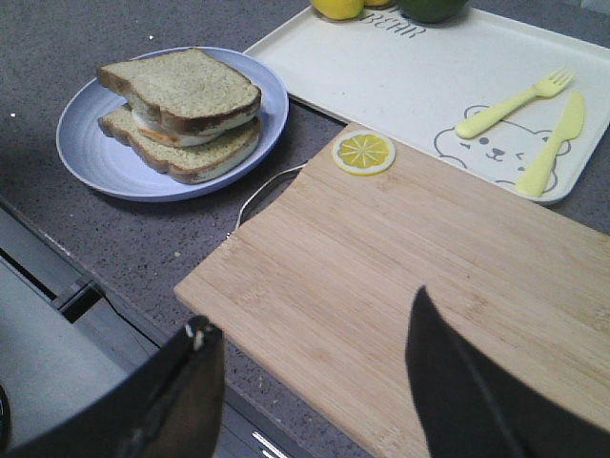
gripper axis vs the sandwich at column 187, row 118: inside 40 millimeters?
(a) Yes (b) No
(b) No

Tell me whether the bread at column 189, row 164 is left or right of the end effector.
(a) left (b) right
(a) left

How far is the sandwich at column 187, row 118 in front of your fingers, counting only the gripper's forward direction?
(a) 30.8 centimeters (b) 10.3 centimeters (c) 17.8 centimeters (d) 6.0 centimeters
(a) 30.8 centimeters

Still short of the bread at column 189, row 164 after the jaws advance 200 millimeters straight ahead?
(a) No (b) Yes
(b) Yes

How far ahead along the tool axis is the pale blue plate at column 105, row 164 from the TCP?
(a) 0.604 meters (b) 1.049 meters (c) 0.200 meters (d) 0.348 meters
(d) 0.348 meters

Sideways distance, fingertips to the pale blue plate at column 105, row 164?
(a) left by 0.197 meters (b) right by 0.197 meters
(a) left by 0.197 meters

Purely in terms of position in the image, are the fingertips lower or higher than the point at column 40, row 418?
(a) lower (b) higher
(b) higher

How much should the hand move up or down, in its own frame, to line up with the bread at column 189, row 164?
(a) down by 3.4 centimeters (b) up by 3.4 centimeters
(a) down by 3.4 centimeters

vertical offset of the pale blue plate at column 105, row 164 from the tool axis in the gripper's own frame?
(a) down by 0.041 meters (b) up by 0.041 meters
(a) down by 0.041 meters

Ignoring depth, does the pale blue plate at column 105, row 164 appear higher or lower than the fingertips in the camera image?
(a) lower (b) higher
(b) higher

